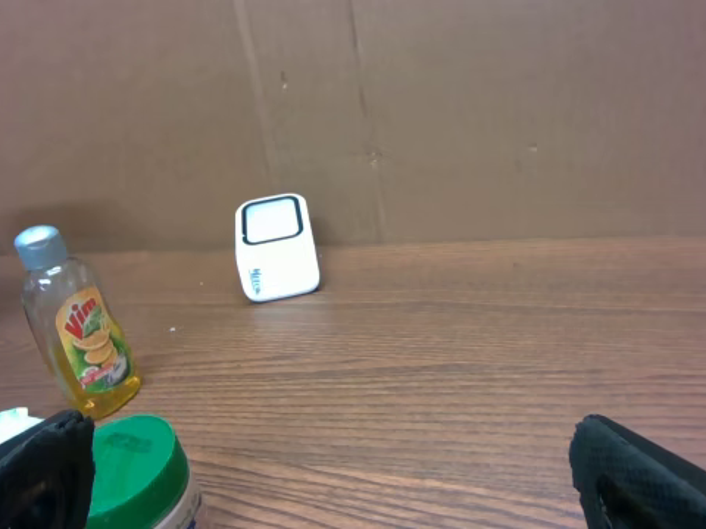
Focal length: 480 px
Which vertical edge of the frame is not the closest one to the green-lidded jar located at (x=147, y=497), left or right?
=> Right.
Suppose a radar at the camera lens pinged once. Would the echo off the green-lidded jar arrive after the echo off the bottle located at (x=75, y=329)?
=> No.
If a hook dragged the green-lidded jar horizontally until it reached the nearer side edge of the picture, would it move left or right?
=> Left.
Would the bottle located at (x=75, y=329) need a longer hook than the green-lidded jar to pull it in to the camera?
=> Yes.
